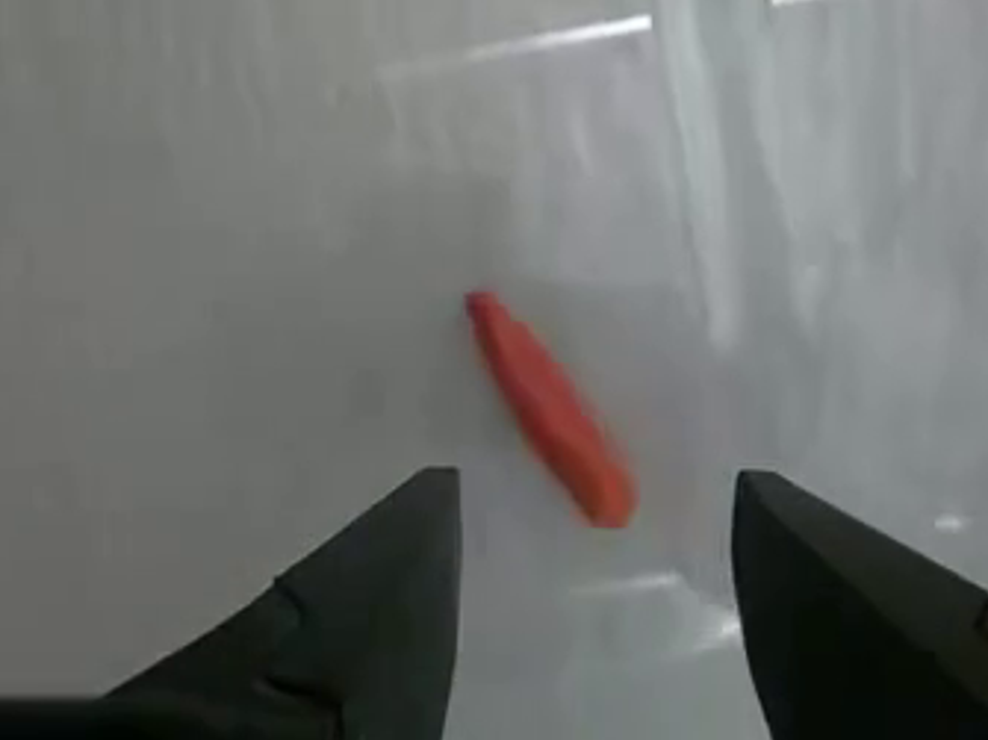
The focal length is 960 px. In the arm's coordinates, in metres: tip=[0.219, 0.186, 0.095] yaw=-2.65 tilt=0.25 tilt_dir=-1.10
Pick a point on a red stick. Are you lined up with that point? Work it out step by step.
Red stick: at (547, 405)
Going straight down, the gripper lands at: (559, 377)
Error right in the image ~ -0.002 m
Error up in the image ~ -0.006 m
Image right, in the arm's axes = (cos(yaw), sin(yaw)) = (cos(-2.65), sin(-2.65)) = (-0.882, -0.472)
Image up, in the arm's axes = (-sin(yaw), cos(yaw)) = (0.472, -0.882)
Move = error right * image right + error up * image up = -0.002 * (-0.882, -0.472) + (-0.006) * (0.472, -0.882) = (-0.001, 0.006) m
Target = tip + move = (0.219, 0.186) + (-0.001, 0.006) = (0.218, 0.192) m
Distance to move = sqrt((-0.001)**2 + 0.006**2) = 0.006 m
Lined up (within 0.02 m)? 0.006 < 0.02, so yes
